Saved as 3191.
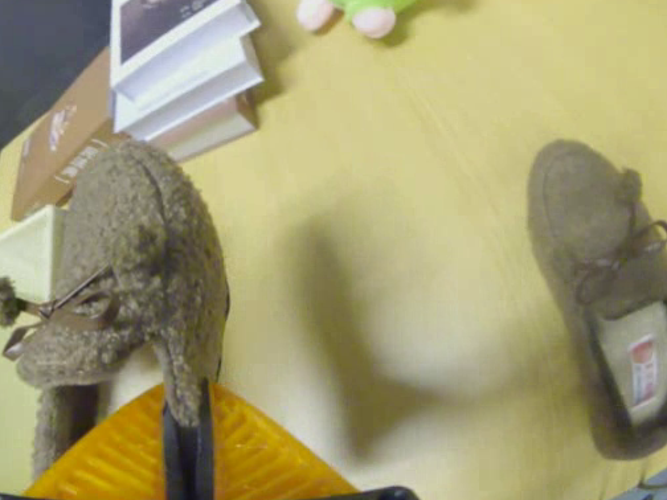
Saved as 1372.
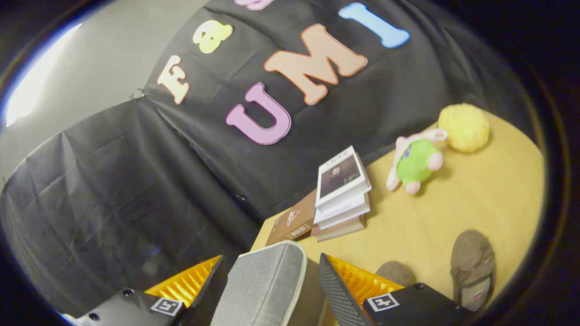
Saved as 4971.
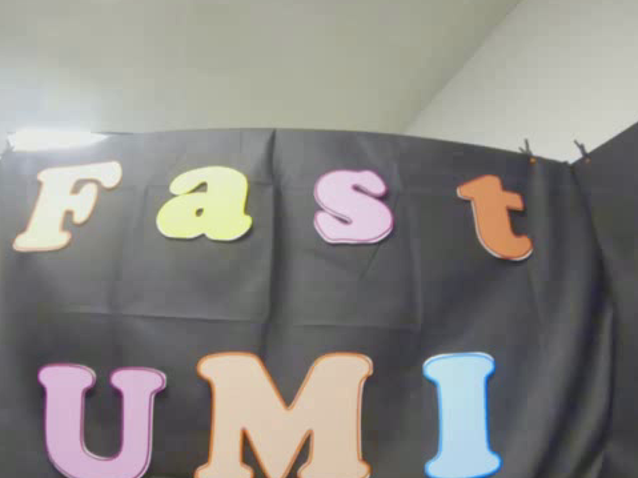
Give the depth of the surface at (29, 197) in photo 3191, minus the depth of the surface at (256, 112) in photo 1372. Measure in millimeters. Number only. -423
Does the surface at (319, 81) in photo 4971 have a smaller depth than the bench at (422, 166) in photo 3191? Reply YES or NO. NO
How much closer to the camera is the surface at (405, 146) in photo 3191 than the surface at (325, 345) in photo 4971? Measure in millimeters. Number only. 532
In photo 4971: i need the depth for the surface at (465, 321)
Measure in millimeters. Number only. 953
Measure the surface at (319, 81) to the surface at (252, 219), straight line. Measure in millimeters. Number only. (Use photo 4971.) 1678
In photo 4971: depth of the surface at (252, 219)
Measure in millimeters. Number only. 1087
